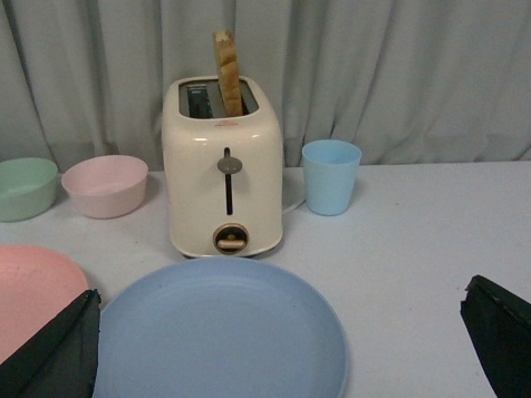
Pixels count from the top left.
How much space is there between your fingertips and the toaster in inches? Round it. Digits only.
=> 13
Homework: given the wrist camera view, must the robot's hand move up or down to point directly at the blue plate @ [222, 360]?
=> down
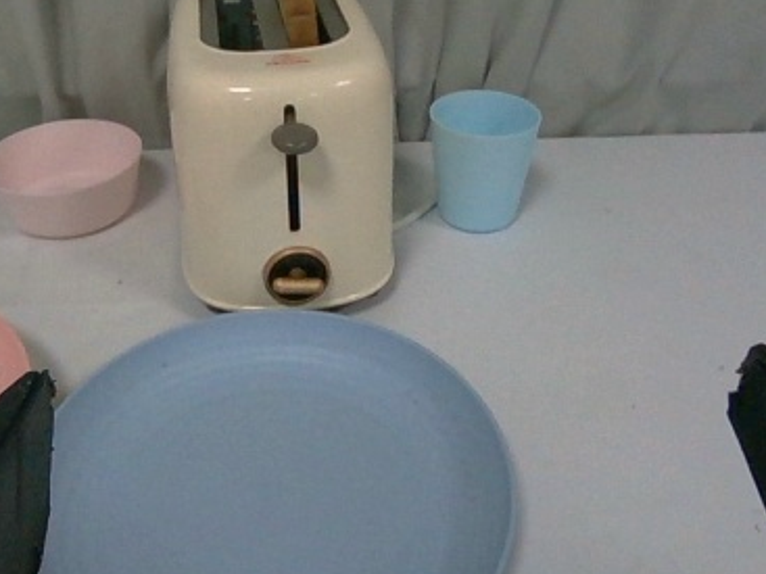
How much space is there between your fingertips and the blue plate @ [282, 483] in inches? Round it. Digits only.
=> 13
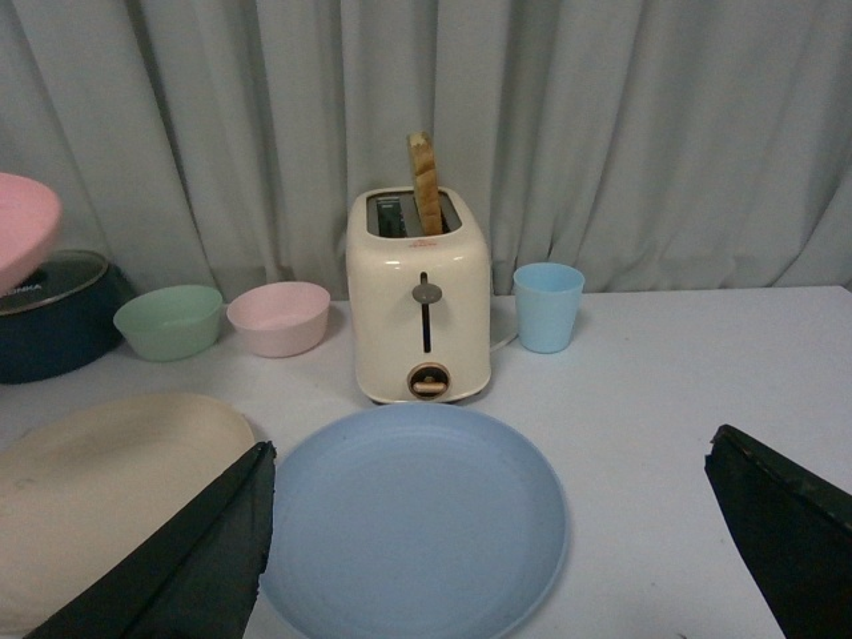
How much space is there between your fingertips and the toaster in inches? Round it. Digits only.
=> 13
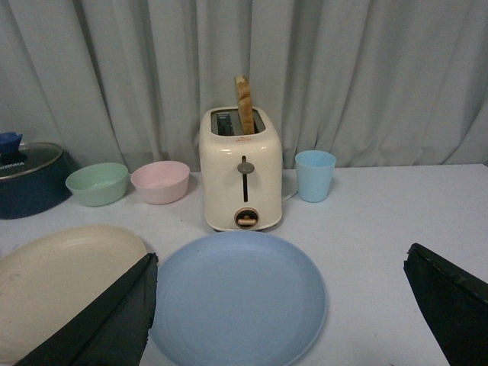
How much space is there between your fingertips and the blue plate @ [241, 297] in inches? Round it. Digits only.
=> 12
